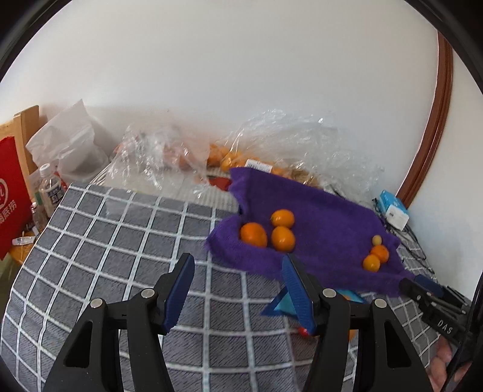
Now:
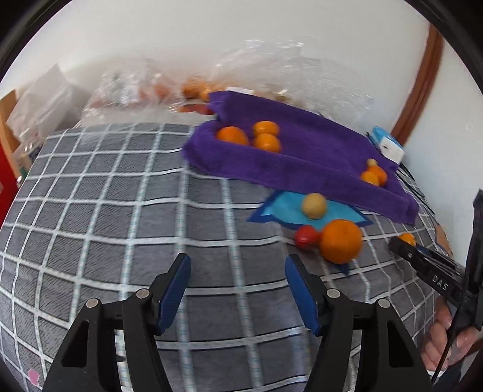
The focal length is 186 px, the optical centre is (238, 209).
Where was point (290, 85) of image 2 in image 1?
[306, 158]
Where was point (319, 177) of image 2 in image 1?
[326, 273]
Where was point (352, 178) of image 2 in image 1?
[354, 270]
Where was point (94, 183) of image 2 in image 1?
[123, 261]
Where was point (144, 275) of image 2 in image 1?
[175, 355]
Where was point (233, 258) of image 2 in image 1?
[247, 346]
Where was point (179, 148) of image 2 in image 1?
[202, 236]
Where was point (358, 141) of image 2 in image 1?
[365, 217]
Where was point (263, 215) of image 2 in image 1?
[274, 309]
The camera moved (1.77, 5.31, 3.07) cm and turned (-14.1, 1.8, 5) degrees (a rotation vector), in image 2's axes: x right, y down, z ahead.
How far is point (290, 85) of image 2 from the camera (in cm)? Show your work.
In image 1: (306, 158)
Lens distortion: too large to triangulate
Depth ≈ 36.0 cm
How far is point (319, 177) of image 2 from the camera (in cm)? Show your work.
In image 1: (326, 273)
Lens distortion: too large to triangulate
Depth ≈ 19.0 cm
